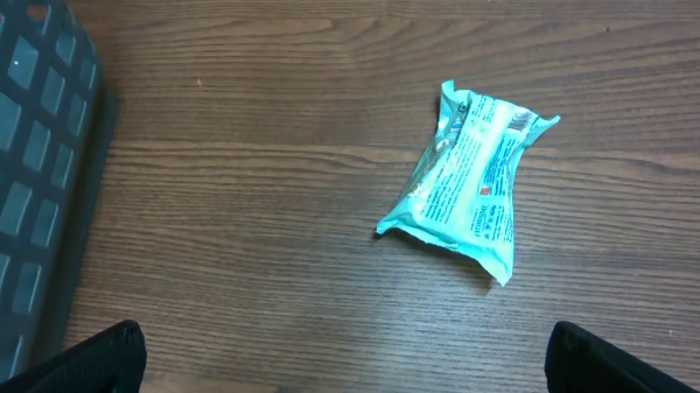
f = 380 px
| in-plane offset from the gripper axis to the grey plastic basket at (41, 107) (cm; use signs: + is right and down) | (-16.2, -3.2) |
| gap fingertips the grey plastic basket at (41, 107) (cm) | 21.4 |
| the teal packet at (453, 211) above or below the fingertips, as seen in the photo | above |
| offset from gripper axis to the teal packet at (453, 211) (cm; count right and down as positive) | (+6.6, +2.6) |
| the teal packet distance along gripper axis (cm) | 12.6 |
